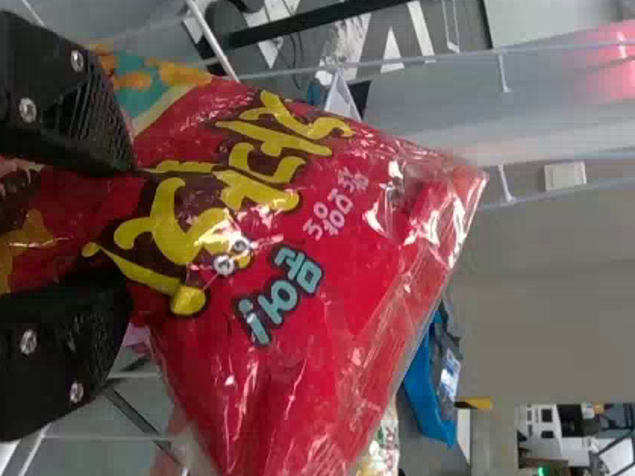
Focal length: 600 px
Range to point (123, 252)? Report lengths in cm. 15.9cm
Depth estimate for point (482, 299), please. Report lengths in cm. 180.3cm
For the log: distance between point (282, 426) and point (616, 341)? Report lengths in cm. 191.7cm
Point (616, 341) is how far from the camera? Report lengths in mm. 1808mm
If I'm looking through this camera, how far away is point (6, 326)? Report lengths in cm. 12.7cm
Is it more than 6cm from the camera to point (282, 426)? yes
